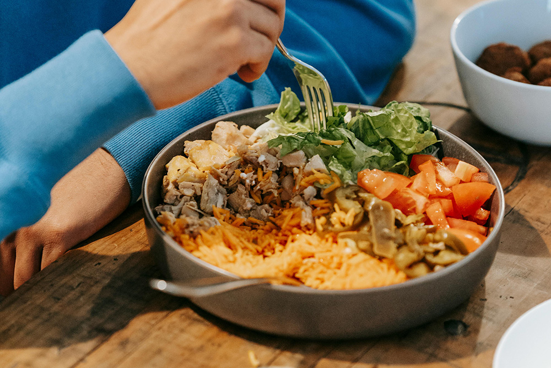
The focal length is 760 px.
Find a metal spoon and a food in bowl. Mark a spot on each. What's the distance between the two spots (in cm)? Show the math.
Metal spoon: at (214, 285), depth ≈ 41.1 cm
Food in bowl: at (326, 197), depth ≈ 48.5 cm
Difference across the image ≈ 8.0 cm
Depth difference = 48.5 − 41.1 = 7.4 cm
Straight-line distance = √(difference across the image² + depth difference²) = √(8.0² + 7.4²) = 10.9 cm
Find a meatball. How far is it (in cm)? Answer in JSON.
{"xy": [503, 58], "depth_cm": 60.9}
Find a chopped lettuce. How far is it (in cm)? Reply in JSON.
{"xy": [355, 136], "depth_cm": 52.6}
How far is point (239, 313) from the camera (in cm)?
42.6
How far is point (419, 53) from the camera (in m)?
0.758
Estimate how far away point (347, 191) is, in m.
0.482
